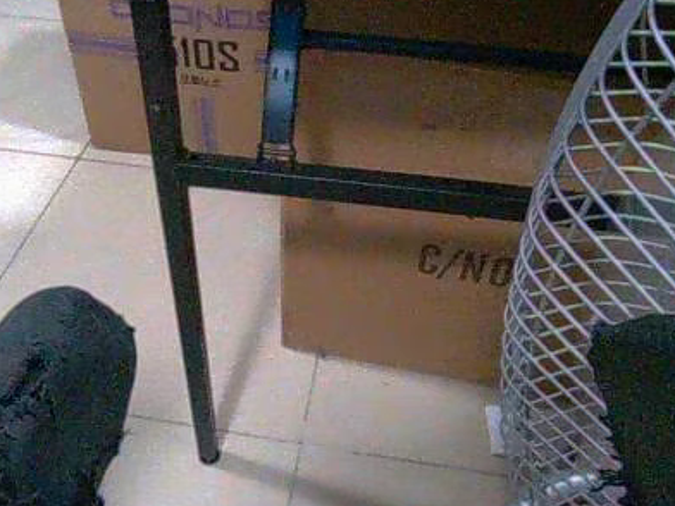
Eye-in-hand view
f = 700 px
Question: From the camera, how far is pixel (245,501) in mm? Answer in JSON.
Answer: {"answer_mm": 789}

Question: How far does pixel (429,365) lie from the point of view of this shot in mm? Answer in JSON.
Answer: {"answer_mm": 880}

Question: depth from camera for pixel (155,487)
Use mm. Answer in JSON.
Answer: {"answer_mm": 795}

